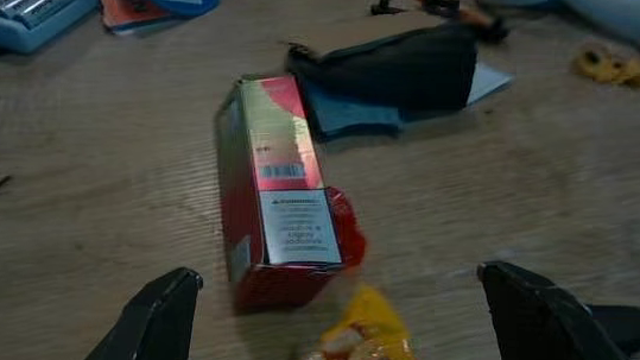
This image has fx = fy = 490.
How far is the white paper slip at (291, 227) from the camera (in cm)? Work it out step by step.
True size ~ 2.7 cm
Edge pixels: (263, 228), (332, 226)
Size in the image = sqrt((332 - 263)**2 + (228 - 226)**2) = 69 px
Distance from the camera = focal length * true size / size in the image = 490 * 2.7 / 69 = 19.2 cm
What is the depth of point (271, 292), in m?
0.190
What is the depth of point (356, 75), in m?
0.271
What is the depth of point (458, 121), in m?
0.296
